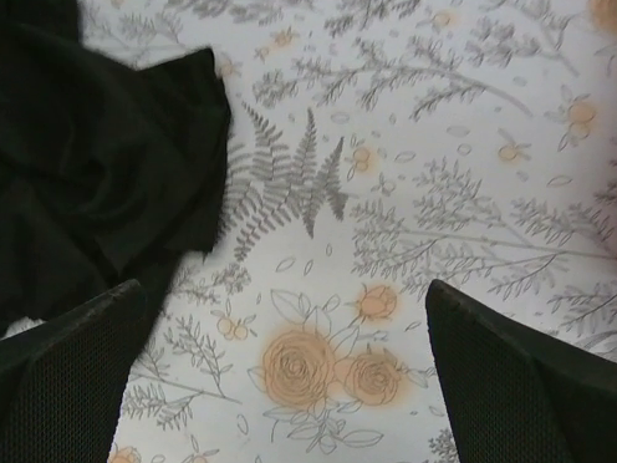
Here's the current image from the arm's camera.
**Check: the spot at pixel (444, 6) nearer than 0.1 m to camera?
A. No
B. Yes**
A

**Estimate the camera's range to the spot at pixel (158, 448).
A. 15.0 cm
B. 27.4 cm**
B

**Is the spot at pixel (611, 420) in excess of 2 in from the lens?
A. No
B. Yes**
B

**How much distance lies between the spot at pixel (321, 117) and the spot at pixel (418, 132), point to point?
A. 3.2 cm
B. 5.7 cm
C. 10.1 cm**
B

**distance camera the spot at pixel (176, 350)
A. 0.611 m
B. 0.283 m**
B

